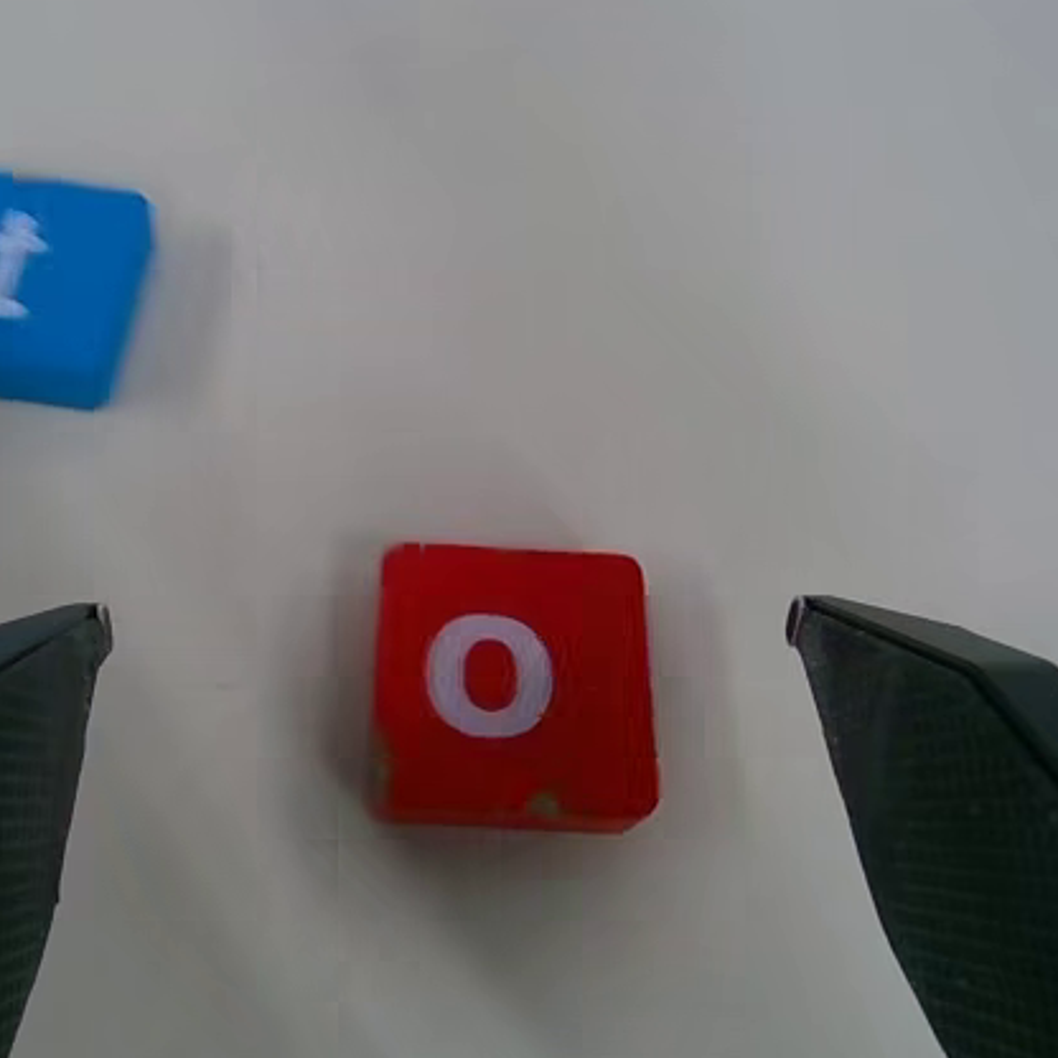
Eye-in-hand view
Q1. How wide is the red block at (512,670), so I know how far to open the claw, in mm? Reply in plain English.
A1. Looks like 31 millimetres.

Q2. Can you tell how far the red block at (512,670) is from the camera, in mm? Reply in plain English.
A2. Estimated at 114 millimetres.

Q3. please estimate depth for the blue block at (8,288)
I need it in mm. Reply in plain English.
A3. Approximately 137 millimetres.

